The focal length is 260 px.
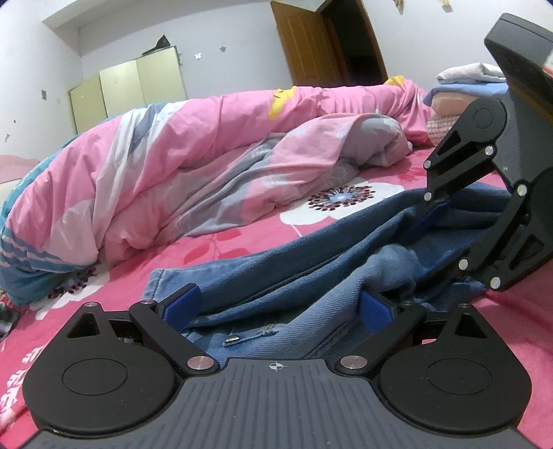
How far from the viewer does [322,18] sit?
2244mm

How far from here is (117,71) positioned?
5.272 feet

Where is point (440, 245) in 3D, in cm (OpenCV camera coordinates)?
(11.9, 1.4, 16.1)

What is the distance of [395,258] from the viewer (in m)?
0.149

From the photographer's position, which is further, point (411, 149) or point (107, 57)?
point (107, 57)

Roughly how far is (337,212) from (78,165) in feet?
1.498

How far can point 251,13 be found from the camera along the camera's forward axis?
2.121 meters

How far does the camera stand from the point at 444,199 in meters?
0.158

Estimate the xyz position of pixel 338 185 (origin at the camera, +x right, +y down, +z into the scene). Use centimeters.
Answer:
(13.4, -9.0, 55.4)

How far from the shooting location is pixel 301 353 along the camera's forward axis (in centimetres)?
12.5

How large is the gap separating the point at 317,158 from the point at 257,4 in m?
2.845

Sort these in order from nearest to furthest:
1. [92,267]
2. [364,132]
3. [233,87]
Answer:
[92,267], [364,132], [233,87]

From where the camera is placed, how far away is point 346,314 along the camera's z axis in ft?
0.428

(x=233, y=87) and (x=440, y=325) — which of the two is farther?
(x=233, y=87)

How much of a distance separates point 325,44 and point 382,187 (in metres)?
2.681

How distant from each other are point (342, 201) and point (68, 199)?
0.493 meters

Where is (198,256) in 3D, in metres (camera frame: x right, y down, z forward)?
(-0.125, 0.047, 0.397)

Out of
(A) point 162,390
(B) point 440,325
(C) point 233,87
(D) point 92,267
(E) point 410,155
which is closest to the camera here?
(A) point 162,390

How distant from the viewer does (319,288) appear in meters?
0.157

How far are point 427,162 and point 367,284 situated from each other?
0.385 feet

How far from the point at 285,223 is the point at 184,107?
30.8 cm

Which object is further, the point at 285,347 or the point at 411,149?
the point at 411,149

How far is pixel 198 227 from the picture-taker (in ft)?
1.573
